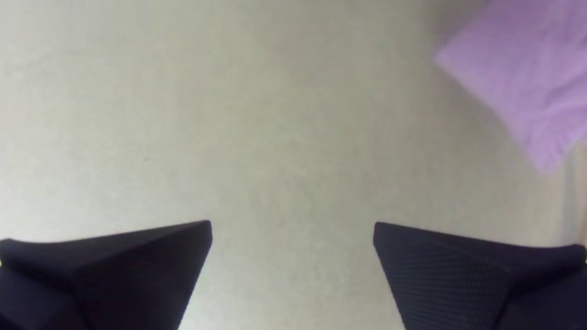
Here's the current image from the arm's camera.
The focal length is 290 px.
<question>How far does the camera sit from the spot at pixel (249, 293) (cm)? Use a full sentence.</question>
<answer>The spot at pixel (249, 293) lies at roughly 19.1cm from the camera.</answer>
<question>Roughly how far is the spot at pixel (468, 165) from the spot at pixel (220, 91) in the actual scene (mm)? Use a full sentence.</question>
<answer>The actual distance between the spot at pixel (468, 165) and the spot at pixel (220, 91) is close to 237mm.</answer>
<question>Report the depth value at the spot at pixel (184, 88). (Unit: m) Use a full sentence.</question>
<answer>The distance between the lens and the spot at pixel (184, 88) is 0.184m.</answer>
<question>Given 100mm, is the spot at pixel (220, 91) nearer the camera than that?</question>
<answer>No</answer>
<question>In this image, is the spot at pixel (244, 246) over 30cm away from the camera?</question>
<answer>No</answer>
